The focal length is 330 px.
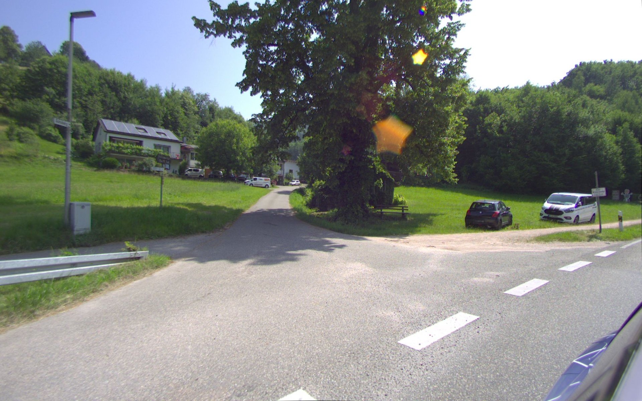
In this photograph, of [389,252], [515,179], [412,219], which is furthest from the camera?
[515,179]

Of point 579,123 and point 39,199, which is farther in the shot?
point 579,123

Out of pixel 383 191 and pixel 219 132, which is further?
pixel 219 132

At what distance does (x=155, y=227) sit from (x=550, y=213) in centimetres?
2286

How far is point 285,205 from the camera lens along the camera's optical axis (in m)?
28.8

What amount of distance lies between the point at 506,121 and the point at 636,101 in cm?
5093

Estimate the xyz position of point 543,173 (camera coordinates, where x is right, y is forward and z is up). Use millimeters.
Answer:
(33217, 48595, 3200)

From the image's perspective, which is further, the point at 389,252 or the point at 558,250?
the point at 558,250

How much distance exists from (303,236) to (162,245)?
15.3 feet

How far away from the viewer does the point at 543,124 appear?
53.6 metres

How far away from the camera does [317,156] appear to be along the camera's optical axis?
55.5 feet

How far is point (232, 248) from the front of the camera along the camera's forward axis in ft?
30.7

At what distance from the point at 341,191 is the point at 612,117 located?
6892 centimetres

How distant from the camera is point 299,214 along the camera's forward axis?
20.9 meters

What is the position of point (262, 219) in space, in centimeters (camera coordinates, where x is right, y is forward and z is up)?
(-287, 1766, -118)

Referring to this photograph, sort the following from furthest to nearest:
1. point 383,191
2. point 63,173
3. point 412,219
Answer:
point 63,173 → point 383,191 → point 412,219

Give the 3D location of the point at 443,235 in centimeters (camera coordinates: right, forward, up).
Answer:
(528, 1385, -156)

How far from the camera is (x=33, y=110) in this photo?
6017cm

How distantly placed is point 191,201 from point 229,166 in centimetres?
4499

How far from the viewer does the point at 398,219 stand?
63.6 feet

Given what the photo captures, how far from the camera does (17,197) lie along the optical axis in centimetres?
1390

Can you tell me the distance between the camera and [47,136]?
59534 millimetres

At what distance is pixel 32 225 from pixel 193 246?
4105 millimetres
